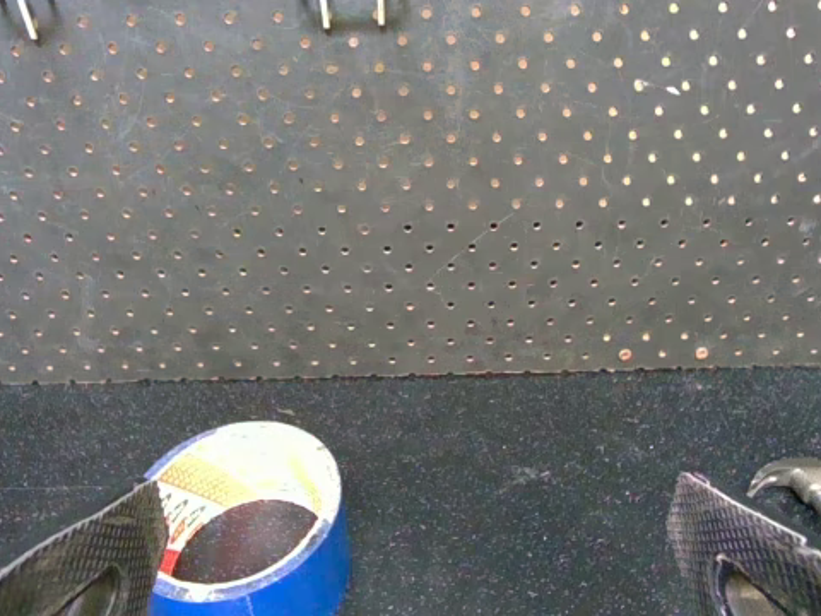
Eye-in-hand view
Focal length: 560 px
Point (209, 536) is 0.0 centimeters above the table.
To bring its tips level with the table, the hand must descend 15.6 centimeters.
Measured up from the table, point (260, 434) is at 4.2 centimeters.
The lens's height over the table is 23.3 centimeters.
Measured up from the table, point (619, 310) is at 4.7 centimeters.
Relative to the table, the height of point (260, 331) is 3.6 centimeters.
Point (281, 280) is 7.2 centimeters above the table.
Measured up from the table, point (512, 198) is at 12.1 centimeters.
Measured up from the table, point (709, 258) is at 8.0 centimeters.
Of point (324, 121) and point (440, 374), point (440, 374) is lower.
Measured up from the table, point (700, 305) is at 4.8 centimeters.
